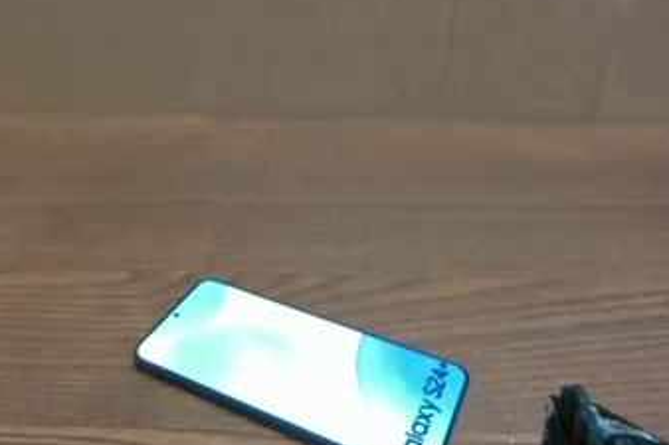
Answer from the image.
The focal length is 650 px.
How long do you think the phone @ 355,394 is (millimetres)? Use a full sentence.
The longest side of the phone @ 355,394 is approximately 158 millimetres.
From where this photo was taken, how far away is the phone @ 355,394 (millimetres)? Use a full sentence.
The estimated depth of the phone @ 355,394 from the camera is 308 millimetres.
